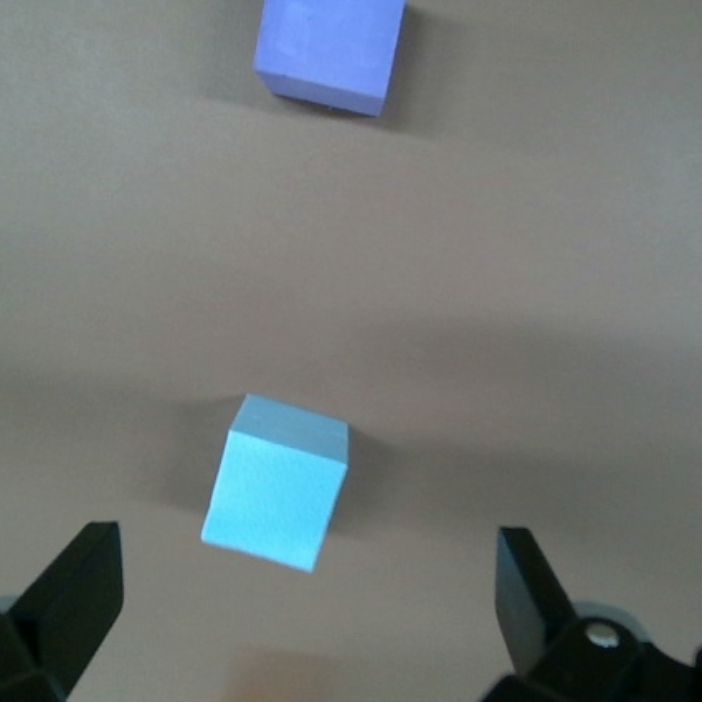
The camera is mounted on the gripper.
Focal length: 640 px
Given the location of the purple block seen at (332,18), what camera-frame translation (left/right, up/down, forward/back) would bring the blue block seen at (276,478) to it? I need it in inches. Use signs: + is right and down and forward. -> [1.1, -8.2, -1.3]
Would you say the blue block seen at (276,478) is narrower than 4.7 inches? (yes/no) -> yes
